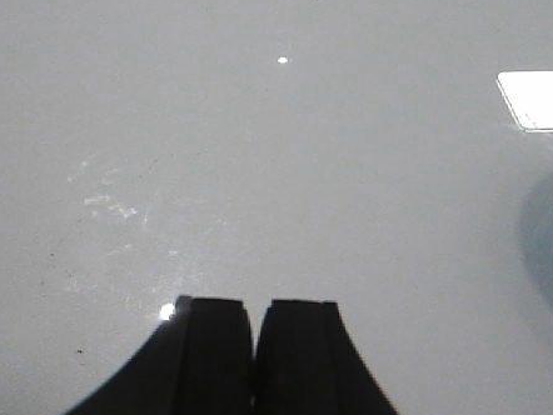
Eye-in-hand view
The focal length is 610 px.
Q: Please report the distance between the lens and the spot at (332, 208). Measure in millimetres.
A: 412 mm
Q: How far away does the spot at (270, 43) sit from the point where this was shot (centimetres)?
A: 53.0 cm
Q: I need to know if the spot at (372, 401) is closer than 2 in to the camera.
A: no
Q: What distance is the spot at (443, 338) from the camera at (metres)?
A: 0.354 m
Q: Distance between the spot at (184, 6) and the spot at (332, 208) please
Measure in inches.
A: 10.4 in
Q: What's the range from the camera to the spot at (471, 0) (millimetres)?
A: 588 mm
